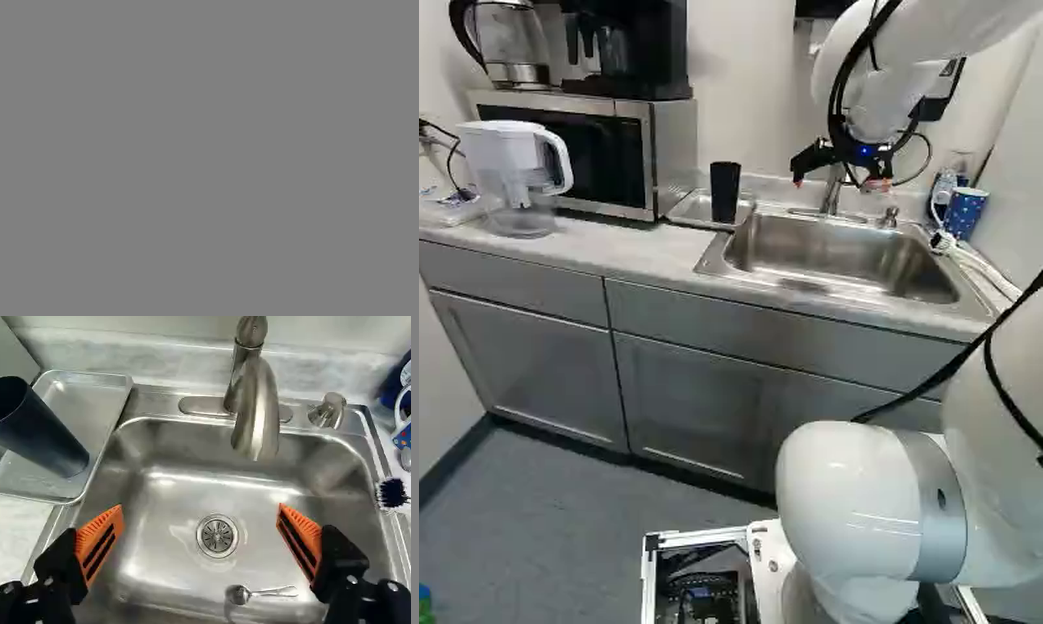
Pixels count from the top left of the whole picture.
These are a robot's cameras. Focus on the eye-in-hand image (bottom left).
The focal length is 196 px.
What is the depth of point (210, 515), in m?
0.559
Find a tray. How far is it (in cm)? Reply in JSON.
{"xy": [84, 401], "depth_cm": 47.3}
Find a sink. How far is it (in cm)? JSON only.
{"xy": [162, 502], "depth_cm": 57.0}
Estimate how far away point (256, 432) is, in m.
0.197
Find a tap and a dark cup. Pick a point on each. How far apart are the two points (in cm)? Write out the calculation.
Tap: pixel (257, 413), depth ~ 19.7 cm
Dark cup: pixel (29, 428), depth ~ 25.9 cm
Difference across the image ~ 28.6 cm
Depth difference = 25.9 - 19.7 = 6.2 cm
Total distance = sqrt(difference across the image**2 + depth difference**2) = sqrt(28.6**2 + 6.2**2) = 29.3 cm
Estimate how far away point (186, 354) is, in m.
0.437
